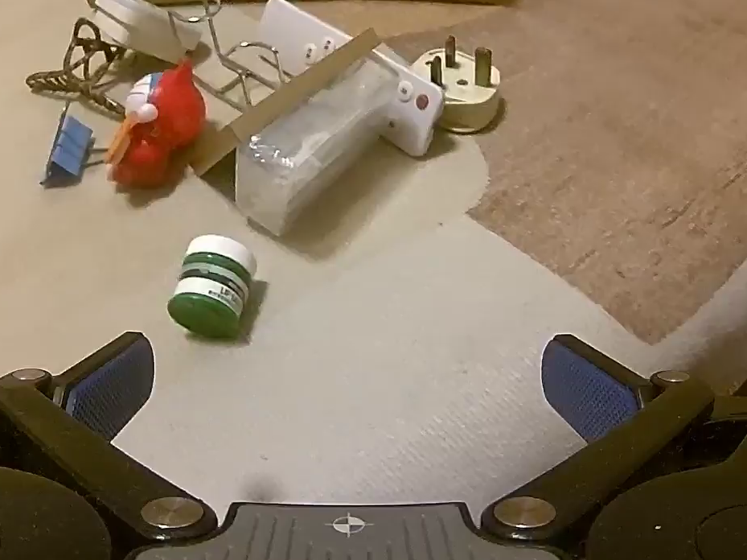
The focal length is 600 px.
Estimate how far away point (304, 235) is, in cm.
27.7
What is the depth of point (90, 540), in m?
0.05
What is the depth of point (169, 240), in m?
0.29
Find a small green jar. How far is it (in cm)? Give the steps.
Location: (208, 304)
Opposite edges: (199, 335), (224, 236)
Span in pixels = √((224 − 199)² + (335 − 236)²) = 102 px
Physical span ≈ 4.2 cm
Distance from the camera = focal length × physical span / span in pixels = 600 × 4.2 / 102 = 24.7 cm
